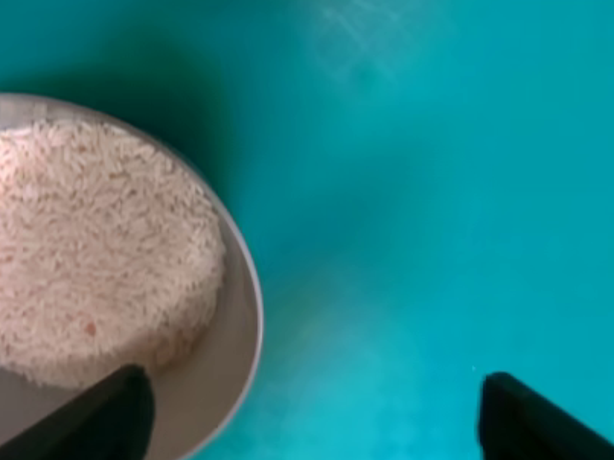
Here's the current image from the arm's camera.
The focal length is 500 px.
Q: how much further is pixel (230,450) than pixel (259,61) from the cam
Report lengths in millimeters. Roughly is fine.
A: Approximately 57 mm.
Q: What distance separates pixel (230,450) from pixel (413,90)? Report lengths in millimeters. Roughly is fine.
A: approx 169 mm
Q: What's the camera depth reading for pixel (413,90)? Report lengths in millimeters. Roughly is fine.
A: Looks like 170 mm.
Q: Could you estimate how far pixel (238,43) is from the camera? Report lengths in millimeters. Roughly is fine.
A: Close to 160 mm.
Q: Estimate the distance from the camera to pixel (378,124). Report lengths in millimeters. Roughly is fine.
A: Estimated at 173 mm.
